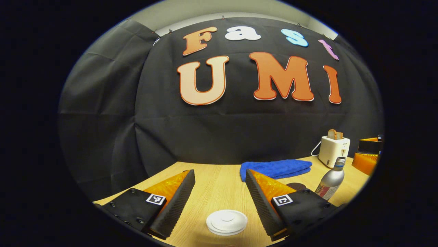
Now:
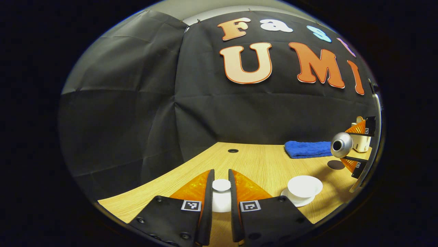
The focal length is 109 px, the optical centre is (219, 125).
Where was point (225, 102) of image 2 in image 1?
[179, 123]
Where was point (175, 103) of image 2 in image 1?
[135, 124]
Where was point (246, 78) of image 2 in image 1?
[199, 98]
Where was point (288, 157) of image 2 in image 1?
[239, 181]
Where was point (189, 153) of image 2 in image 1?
[151, 170]
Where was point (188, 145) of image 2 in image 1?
[151, 164]
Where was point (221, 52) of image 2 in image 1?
[178, 69]
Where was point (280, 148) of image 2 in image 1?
[236, 169]
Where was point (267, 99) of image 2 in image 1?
[219, 120]
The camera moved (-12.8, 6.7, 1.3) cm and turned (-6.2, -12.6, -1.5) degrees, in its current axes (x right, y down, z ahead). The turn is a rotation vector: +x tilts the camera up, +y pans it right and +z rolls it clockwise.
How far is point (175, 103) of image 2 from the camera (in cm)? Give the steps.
In image 1: (135, 124)
Lens distortion: too large to triangulate
Estimated depth ≈ 67.4 cm
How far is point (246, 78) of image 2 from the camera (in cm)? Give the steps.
In image 1: (199, 98)
Lens distortion: too large to triangulate
Estimated depth ≈ 54.1 cm
